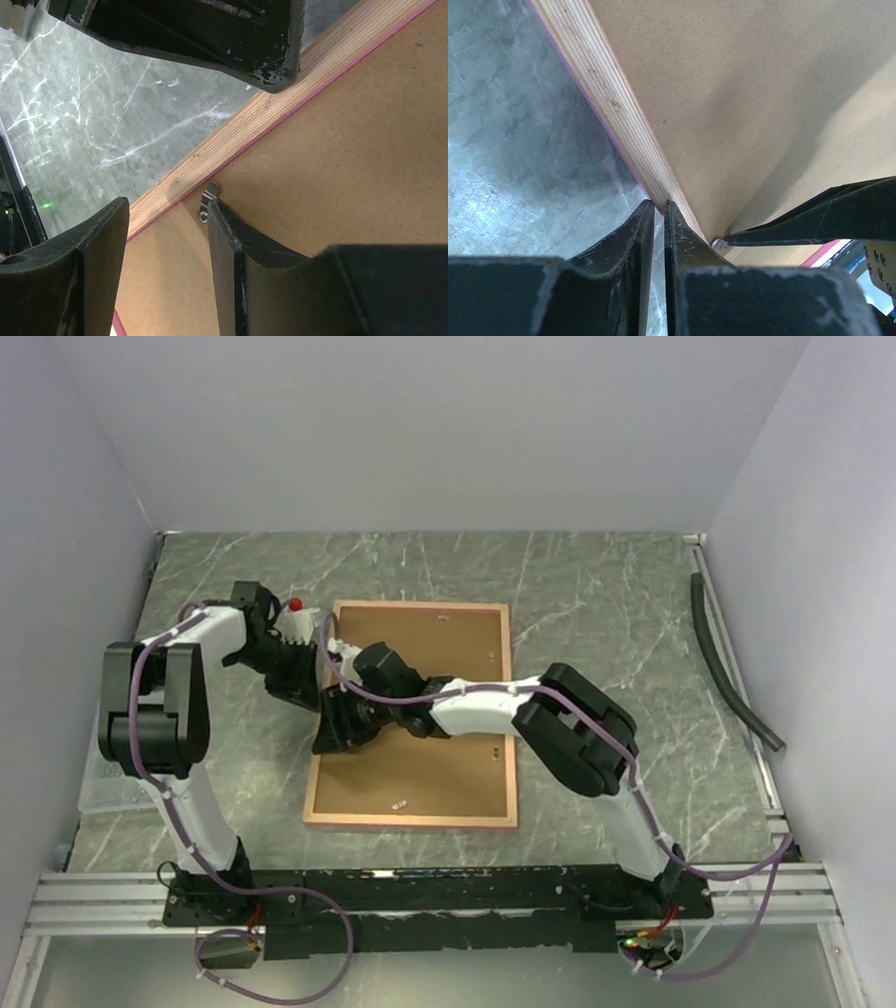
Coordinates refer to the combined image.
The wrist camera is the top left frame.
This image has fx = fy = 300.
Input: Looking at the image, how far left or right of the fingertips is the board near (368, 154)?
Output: 7.6 centimetres right
